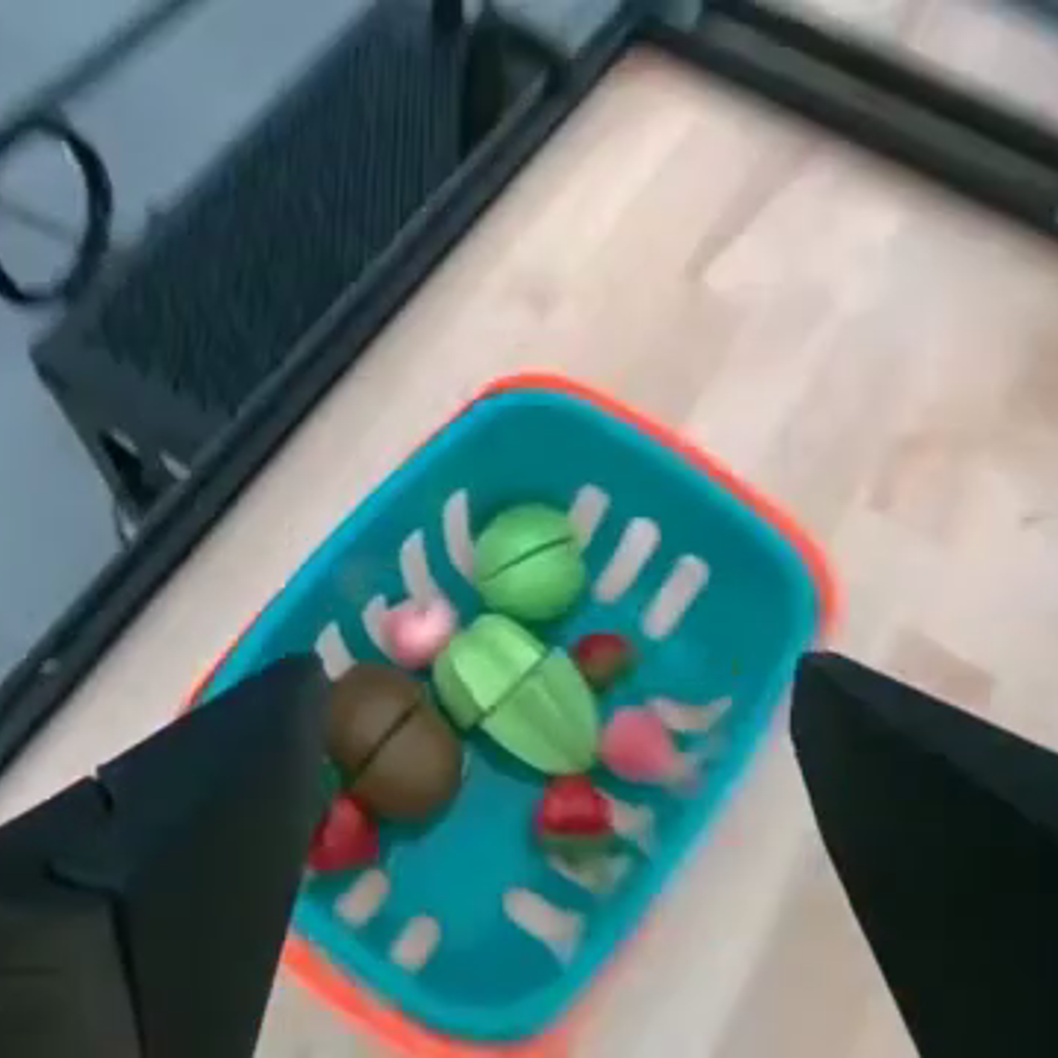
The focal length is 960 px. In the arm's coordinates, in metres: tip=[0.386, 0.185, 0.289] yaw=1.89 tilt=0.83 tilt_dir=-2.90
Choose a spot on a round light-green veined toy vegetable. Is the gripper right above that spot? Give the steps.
Round light-green veined toy vegetable: at (509, 680)
Where the gripper would land: (448, 934)
Gap right in the picture ≈ 0.020 m
Gap up in the picture ≈ 0.086 m
Picture right, in the arm's axes = (cos(yaw), sin(yaw)) = (cos(1.89), sin(1.89)) = (-0.314, 0.949)
Picture up, in the arm's axes = (-sin(yaw), cos(yaw)) = (-0.949, -0.314)
Move = gap right × picture right + gap up × picture up = 0.020 × (-0.314, 0.949) + 0.086 × (-0.949, -0.314) = (-0.088, -0.008) m
New position = tip + move = (0.386, 0.185) + (-0.088, -0.008) = (0.298, 0.177) m
Distance to move = √((-0.088)² + (-0.008)²) = 0.088 m
Lined up (within 0.02 m)? 0.088 ≥ 0.02, so no
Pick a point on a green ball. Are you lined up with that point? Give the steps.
Green ball: at (527, 556)
Where the gripper would land: (448, 934)
Gap right in the picture ≈ 0.029 m
Gap up in the picture ≈ 0.142 m
Picture right, in the arm's axes = (cos(yaw), sin(yaw)) = (cos(1.89), sin(1.89)) = (-0.314, 0.949)
Picture up, in the arm's axes = (-sin(yaw), cos(yaw)) = (-0.949, -0.314)
Move = gap right × picture right + gap up × picture up = 0.029 × (-0.314, 0.949) + 0.142 × (-0.949, -0.314) = (-0.144, -0.017) m
New position = tip + move = (0.386, 0.185) + (-0.144, -0.017) = (0.242, 0.168) m
Distance to move = √((-0.144)² + (-0.017)²) = 0.145 m
Lined up (within 0.02 m)? 0.145 ≥ 0.02, so no
